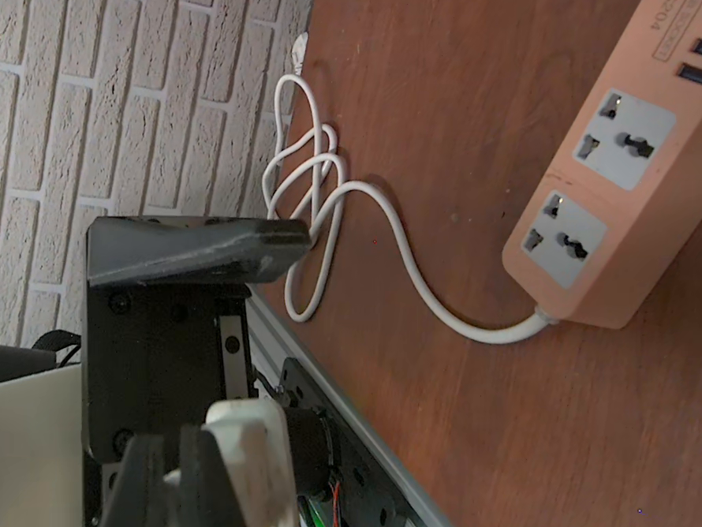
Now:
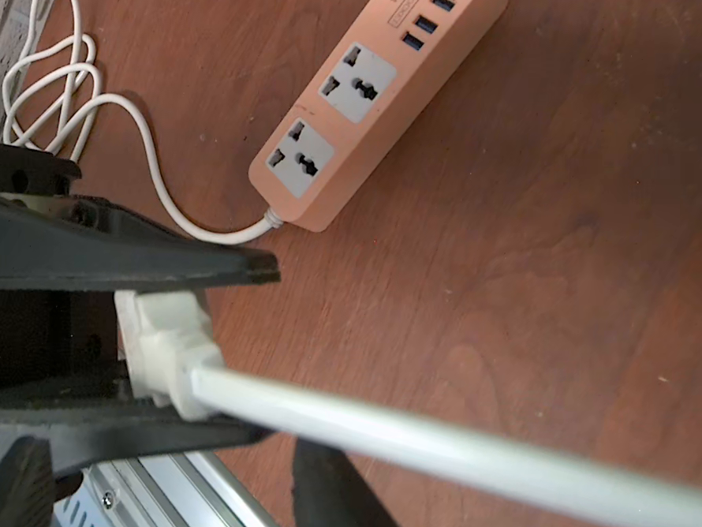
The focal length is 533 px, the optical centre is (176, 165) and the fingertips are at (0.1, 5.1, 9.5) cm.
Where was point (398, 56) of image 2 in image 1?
[675, 96]
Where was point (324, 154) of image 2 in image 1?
[594, 232]
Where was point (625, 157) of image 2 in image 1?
out of view
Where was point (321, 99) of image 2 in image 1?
[578, 164]
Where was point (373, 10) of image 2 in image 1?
[629, 45]
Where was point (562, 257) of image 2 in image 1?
out of view
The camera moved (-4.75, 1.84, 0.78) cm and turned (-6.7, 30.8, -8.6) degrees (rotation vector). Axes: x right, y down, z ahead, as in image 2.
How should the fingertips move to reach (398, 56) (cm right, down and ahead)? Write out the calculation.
Match in image 1: (675, 96)
Lens distortion: small
Without the rotation = (675, 96) rotated by (6.7, -30.8, 8.6) degrees = (303, 96)
Parallax in x = 303 - 398 = -95 px
Pixels from centre = 303 - 176 = 127 px
Depth = (focal length * move right - pixels from centre * move ahead) / parallax = (533 * (-4.75) - 127 * 0.78) / (-95) = (-2531.75 - 99.06) / (-95) = -2630.81 / (-95) = 27.7 cm
Right of the camera ~ 11.6 cm
Down from the camera ~ -5.3 cm
From the fingertips = (right, down, depth) - fingertips = (11.6, -5.3, 27.7) - (0.1, 5.1, 9.5) = (11.5, -10.4, 18.2) cm
Between the fingers? no
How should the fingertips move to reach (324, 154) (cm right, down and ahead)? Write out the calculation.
Match in image 1: (594, 232)
Lens distortion: small
Without the rotation = (594, 232) rotated by (6.7, -30.8, 8.6) degrees = (236, 191)
Parallax in x = 236 - 324 = -88 px
Pixels from centre = 236 - 176 = 60 px
Depth = (focal length * move right - pixels from centre * move ahead) / parallax = (533 * (-4.75) - 60 * 0.78) / (-88) = (-2531.75 - 46.8) / (-88) = -2578.55 / (-88) = 29.3 cm
Right of the camera = (x - centre x) * depth / focal length = (324 - 176) * 29.3 / 533 = 8.1 cm
Down from the camera = (y - centre y) * depth / focal length = (154 - 165) * 29.3 / 533 = -0.6 cm
From the fingertips = (right, down, depth) - fingertips = (8.1, -0.6, 29.3) - (0.1, 5.1, 9.5) = (8.0, -5.7, 19.8) cm
Between the fingers? no
